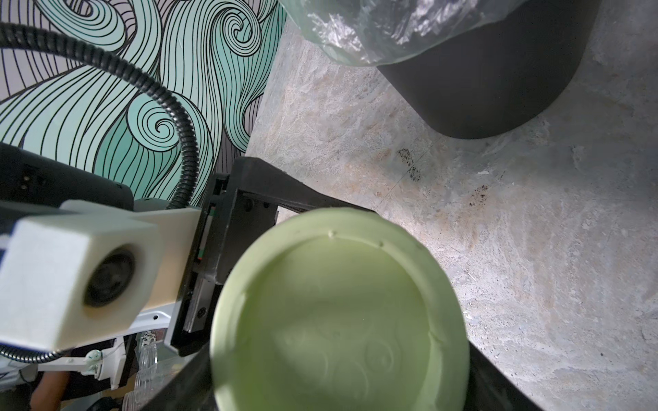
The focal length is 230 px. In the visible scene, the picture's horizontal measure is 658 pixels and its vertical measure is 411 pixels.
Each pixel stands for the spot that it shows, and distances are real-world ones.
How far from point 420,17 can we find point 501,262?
25.8cm

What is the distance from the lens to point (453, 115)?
250 mm

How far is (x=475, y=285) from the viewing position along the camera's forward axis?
271 millimetres

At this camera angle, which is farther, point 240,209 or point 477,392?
point 240,209

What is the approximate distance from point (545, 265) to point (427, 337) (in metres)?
0.252

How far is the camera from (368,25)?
11.8cm

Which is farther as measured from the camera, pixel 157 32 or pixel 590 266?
pixel 157 32

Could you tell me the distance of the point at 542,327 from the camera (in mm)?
232

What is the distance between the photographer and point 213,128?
0.637m

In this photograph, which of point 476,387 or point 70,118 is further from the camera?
point 70,118

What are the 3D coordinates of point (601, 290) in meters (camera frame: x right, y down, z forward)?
(0.245, 0.076, 0.212)

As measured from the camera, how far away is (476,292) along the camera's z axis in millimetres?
270

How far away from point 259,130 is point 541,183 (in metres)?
0.584

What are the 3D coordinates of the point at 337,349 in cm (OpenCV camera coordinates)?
(0.1, 4.3, 7.3)

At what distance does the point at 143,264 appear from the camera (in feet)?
0.268

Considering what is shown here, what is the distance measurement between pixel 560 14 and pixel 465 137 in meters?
0.148

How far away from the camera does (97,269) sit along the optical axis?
67 millimetres
